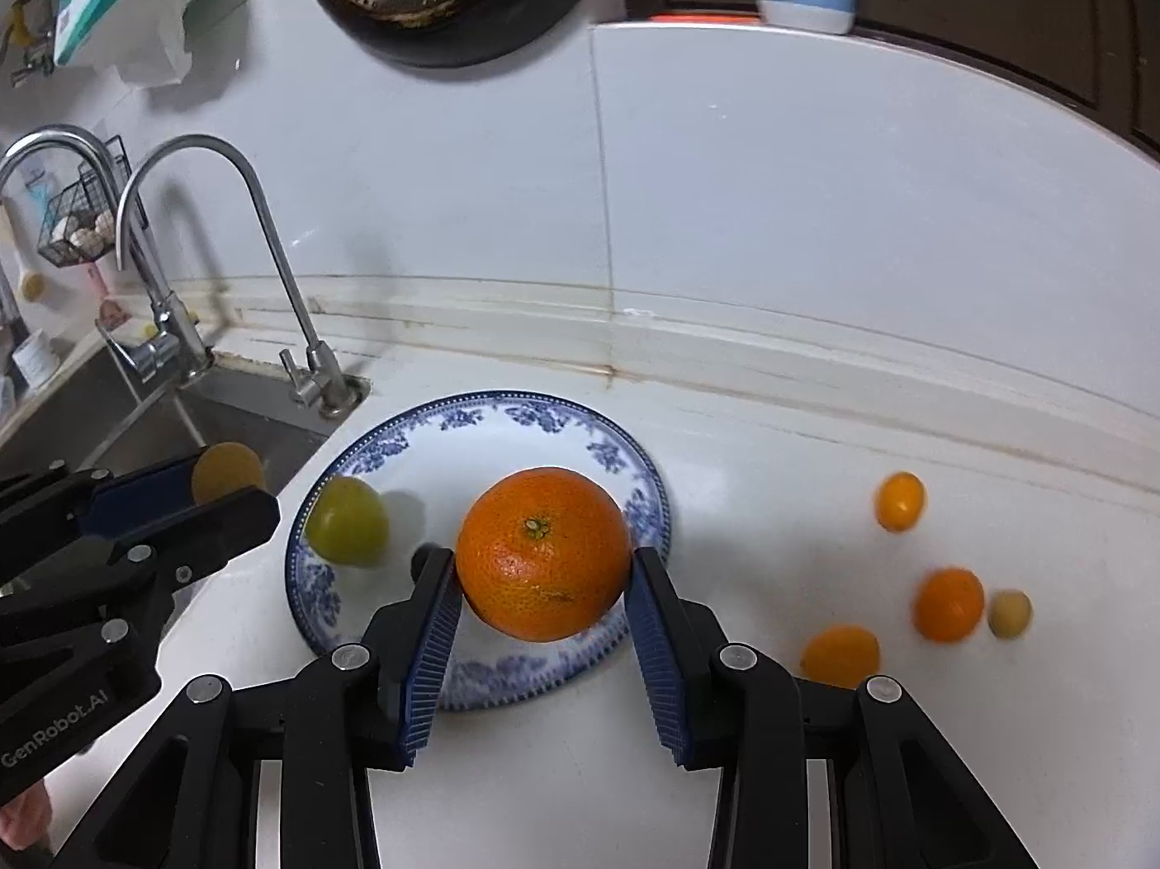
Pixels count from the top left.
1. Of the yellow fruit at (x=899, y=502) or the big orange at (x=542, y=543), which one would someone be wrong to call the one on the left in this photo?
the yellow fruit
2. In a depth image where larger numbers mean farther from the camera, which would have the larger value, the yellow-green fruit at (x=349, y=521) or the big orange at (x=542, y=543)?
the yellow-green fruit
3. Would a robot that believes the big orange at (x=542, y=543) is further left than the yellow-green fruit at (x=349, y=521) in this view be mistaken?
yes
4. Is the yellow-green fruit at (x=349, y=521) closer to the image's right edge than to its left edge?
no
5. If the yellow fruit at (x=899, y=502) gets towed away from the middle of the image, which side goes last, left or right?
left
